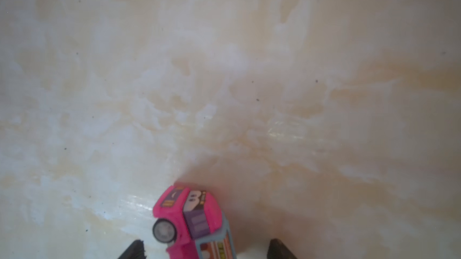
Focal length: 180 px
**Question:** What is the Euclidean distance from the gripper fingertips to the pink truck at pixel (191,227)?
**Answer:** 2.0 centimetres

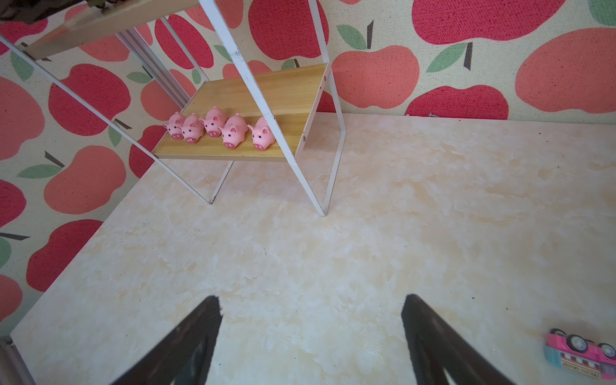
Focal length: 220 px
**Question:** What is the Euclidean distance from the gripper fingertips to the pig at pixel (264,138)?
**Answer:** 22.7 centimetres

